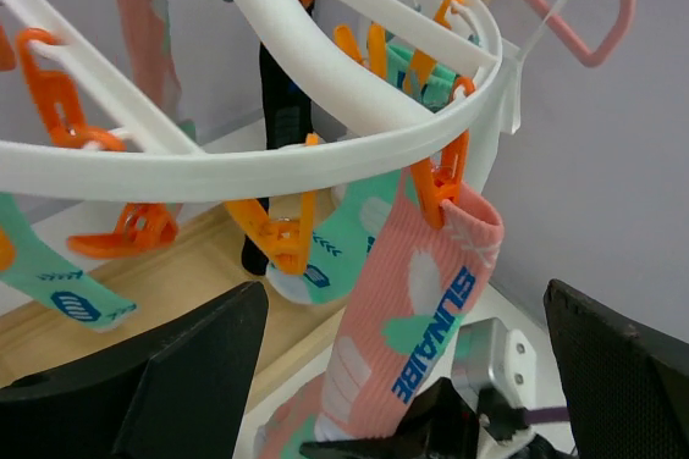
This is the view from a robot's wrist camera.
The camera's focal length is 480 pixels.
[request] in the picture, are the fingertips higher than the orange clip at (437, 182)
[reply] no
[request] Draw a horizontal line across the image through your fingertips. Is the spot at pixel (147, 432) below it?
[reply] yes
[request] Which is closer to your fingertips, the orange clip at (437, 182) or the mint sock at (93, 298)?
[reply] orange clip
